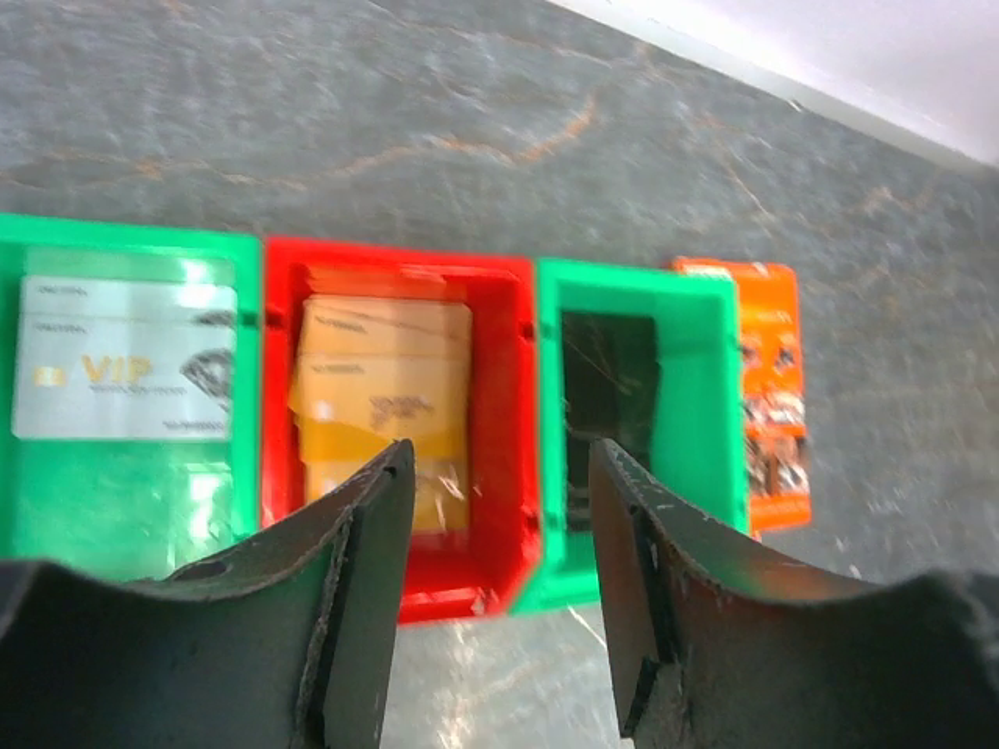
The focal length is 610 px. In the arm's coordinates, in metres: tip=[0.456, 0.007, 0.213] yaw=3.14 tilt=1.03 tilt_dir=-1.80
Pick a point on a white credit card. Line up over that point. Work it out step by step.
White credit card: at (95, 378)
Where the gripper would land: (377, 454)
Offset right in the image ~ -0.130 m
Offset up in the image ~ 0.035 m
Image right, in the arm's axes = (cos(yaw), sin(yaw)) = (cos(3.14), sin(3.14)) = (-1.000, 0.002)
Image up, in the arm's axes = (-sin(yaw), cos(yaw)) = (-0.002, -1.000)
Move = offset right * image right + offset up * image up = -0.130 * (-1.000, 0.002) + 0.035 * (-0.002, -1.000) = (0.130, -0.035) m
Target = tip + move = (0.456, 0.007) + (0.130, -0.035) = (0.586, -0.028) m
Length of the move = sqrt(0.130**2 + (-0.035)**2) = 0.135 m
Lined up before moving (within 0.02 m)? 0.135 >= 0.02, so no
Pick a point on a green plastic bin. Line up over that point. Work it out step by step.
Green plastic bin: at (695, 429)
Where the gripper would land: (377, 454)
Offset right in the image ~ 0.173 m
Offset up in the image ~ 0.013 m
Image right, in the arm's axes = (cos(yaw), sin(yaw)) = (cos(3.14), sin(3.14)) = (-1.000, 0.002)
Image up, in the arm's axes = (-sin(yaw), cos(yaw)) = (-0.002, -1.000)
Move = offset right * image right + offset up * image up = 0.173 * (-1.000, 0.002) + 0.013 * (-0.002, -1.000) = (-0.173, -0.013) m
Target = tip + move = (0.456, 0.007) + (-0.173, -0.013) = (0.283, -0.006) m
Length of the move = sqrt((-0.173)**2 + (-0.013)**2) = 0.173 m
Lined up before moving (within 0.02 m)? 0.173 >= 0.02, so no
